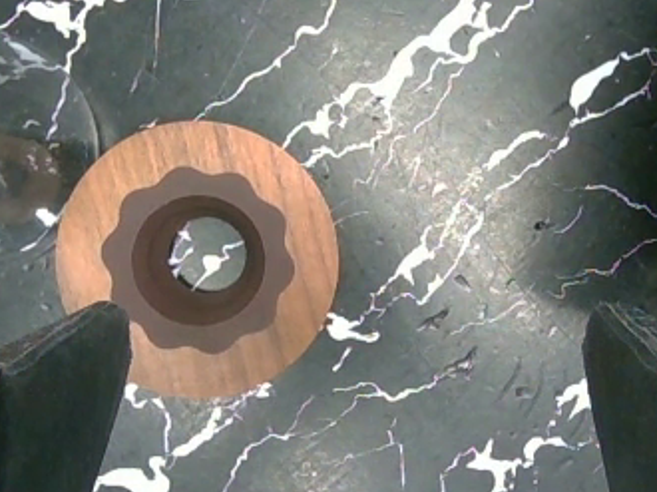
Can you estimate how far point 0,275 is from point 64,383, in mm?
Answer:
About 211 millimeters
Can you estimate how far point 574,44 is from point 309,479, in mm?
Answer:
About 204 millimeters
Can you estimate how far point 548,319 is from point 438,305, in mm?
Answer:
About 45 millimeters
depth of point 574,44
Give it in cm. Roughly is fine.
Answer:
About 31 centimeters
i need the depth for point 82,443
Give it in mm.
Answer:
About 129 millimeters
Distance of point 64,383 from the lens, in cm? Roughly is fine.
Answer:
About 12 centimeters
